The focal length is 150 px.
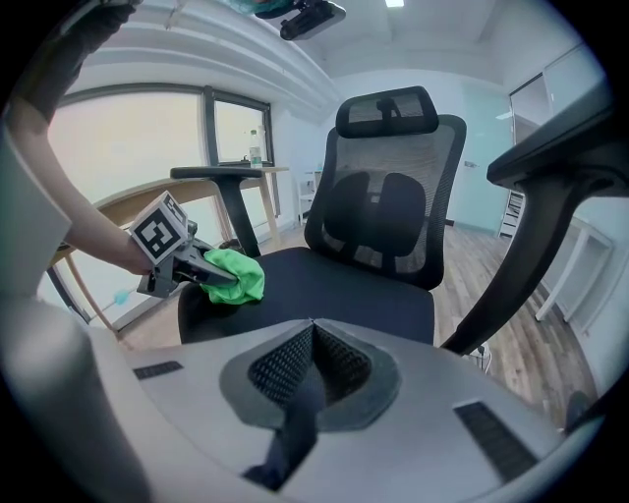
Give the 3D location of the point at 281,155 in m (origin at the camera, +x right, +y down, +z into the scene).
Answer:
(-0.459, -1.310, 1.840)

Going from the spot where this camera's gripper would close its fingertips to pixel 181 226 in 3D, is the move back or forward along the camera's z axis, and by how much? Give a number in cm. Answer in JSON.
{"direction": "forward", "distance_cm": 6.0}

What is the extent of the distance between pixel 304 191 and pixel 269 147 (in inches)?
31.42

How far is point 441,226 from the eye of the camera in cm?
28.9

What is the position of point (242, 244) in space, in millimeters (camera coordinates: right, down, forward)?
(-227, -16, 438)

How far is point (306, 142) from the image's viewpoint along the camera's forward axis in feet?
6.535

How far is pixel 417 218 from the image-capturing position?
336 mm

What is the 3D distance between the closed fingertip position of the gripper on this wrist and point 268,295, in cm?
22.4

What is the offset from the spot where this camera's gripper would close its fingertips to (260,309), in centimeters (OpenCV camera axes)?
(-9.7, 6.5, 16.0)

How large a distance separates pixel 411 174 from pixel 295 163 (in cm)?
193.2

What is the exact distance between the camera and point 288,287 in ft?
1.091

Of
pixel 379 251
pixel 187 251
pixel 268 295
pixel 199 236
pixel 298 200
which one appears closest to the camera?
pixel 187 251

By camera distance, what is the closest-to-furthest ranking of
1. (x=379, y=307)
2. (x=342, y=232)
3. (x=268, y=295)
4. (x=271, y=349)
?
(x=271, y=349) < (x=379, y=307) < (x=268, y=295) < (x=342, y=232)

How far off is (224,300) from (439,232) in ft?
1.639

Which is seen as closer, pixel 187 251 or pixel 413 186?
pixel 187 251

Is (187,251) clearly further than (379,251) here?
No

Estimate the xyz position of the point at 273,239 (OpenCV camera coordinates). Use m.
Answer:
(-0.267, -0.066, 0.948)

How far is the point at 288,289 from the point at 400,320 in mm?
238

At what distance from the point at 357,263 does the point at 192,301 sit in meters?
0.486

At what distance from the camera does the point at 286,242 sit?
5.476 feet

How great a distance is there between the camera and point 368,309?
0.263 metres

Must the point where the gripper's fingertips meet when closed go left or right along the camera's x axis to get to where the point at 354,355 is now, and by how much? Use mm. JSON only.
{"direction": "right", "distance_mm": 27}

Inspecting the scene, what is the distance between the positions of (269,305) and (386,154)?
53.0 centimetres

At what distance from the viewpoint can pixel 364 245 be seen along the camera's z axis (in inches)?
18.24

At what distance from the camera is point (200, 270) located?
20.3 centimetres

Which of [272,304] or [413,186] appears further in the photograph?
[413,186]

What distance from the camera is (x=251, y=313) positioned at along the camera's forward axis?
255mm
